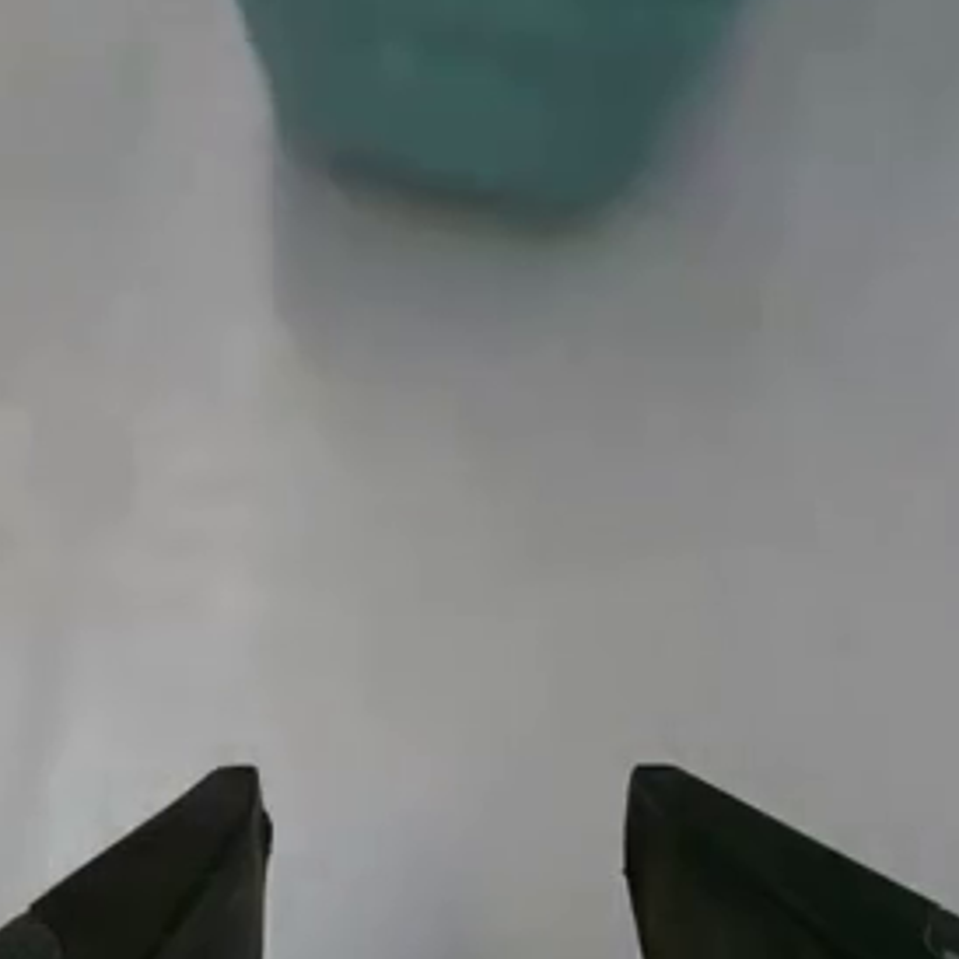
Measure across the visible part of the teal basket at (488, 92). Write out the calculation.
Real size ≈ 8.1 cm
Opposite edges: (274, 99), (684, 99)
Apparent size = 684 - 274 = 410 px
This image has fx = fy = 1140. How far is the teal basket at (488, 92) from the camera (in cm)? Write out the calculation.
Depth = focal length * real size / apparent size = 1140 * 8.1 / 410 = 22.5 cm
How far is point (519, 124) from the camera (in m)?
0.21
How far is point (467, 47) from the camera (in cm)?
19.7
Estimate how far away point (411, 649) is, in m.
0.20
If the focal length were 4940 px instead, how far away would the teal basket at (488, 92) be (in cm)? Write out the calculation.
Depth = focal length * real size / apparent size = 4940 * 8.1 / 410 = 97.6 cm
